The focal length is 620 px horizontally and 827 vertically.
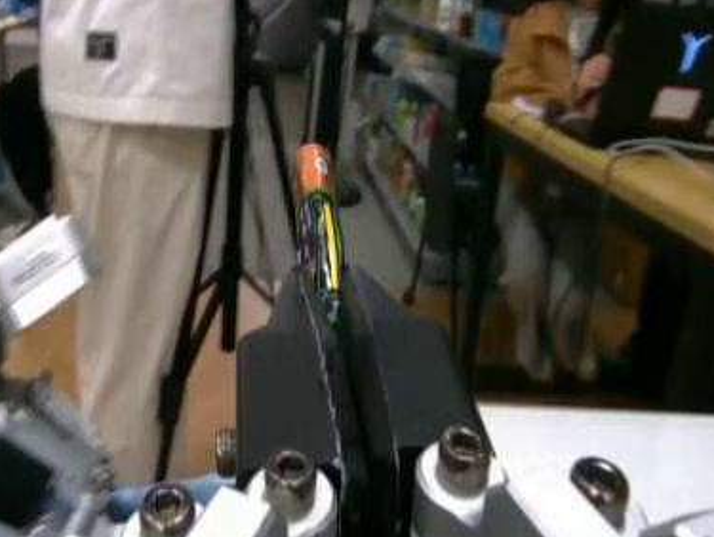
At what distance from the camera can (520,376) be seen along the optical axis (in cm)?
216.1

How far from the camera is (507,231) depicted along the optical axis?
200.1 centimetres

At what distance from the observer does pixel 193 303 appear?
3.304 feet

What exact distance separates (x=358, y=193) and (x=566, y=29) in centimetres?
190.2

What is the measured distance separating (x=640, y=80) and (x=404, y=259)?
5.405 ft

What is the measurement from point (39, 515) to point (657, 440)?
46.0cm

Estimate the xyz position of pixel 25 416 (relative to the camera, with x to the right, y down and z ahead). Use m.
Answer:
(-0.128, 0.043, 0.221)

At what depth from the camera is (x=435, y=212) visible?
2266mm

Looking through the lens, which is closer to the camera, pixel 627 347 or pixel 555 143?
pixel 555 143

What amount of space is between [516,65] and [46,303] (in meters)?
1.897

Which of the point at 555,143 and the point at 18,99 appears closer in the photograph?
the point at 555,143

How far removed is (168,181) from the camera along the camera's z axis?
0.897 m

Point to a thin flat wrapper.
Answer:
[317, 223]

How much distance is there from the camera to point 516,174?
199.6 centimetres

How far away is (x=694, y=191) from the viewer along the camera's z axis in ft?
4.258

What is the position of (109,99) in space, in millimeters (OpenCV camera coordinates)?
(-348, -179, 834)

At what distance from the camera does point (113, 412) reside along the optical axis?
0.990 meters

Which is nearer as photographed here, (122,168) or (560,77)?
(122,168)
